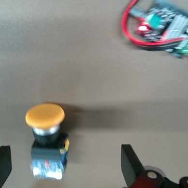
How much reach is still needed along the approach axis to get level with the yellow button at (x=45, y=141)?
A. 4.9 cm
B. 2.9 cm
B

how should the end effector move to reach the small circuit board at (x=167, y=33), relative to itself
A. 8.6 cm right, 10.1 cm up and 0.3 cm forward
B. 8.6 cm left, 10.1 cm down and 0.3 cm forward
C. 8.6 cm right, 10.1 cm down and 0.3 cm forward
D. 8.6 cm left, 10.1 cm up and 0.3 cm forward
A

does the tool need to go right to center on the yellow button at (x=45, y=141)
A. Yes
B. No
B

